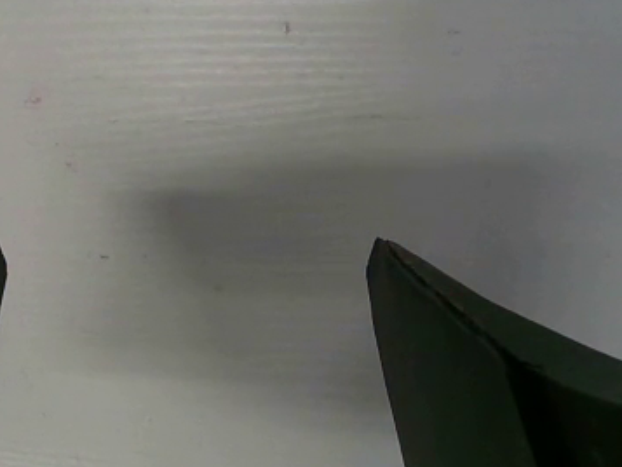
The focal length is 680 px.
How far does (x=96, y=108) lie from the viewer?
7.41 inches

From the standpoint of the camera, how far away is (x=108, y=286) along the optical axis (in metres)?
0.213

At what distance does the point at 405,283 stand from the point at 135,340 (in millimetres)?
121

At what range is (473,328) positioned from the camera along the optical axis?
0.099 metres

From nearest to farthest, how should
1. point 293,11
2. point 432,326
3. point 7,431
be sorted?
point 432,326 → point 293,11 → point 7,431

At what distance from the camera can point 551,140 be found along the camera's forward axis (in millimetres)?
179

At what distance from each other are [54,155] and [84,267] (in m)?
0.038

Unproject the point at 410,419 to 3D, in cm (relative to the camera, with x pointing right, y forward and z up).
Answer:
(1.7, 12.6, -3.2)

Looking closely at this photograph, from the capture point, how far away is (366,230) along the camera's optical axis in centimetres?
19.5

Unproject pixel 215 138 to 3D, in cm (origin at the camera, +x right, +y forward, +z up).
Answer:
(-2.7, 18.8, 2.7)

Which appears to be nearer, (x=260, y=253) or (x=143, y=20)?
(x=143, y=20)

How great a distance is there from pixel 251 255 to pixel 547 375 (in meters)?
0.128

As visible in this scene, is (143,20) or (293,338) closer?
(143,20)

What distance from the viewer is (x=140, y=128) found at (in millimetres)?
189

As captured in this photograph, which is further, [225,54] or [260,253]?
[260,253]

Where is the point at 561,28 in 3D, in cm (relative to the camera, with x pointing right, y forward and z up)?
(5.9, 16.7, 4.9)

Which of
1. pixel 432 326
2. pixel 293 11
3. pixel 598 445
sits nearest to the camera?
pixel 598 445

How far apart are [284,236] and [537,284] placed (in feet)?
0.228

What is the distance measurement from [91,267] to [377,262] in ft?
0.337

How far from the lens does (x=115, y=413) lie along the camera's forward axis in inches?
9.23

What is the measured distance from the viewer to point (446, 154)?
0.183 meters

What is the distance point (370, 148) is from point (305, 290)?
0.155 ft

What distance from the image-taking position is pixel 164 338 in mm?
219
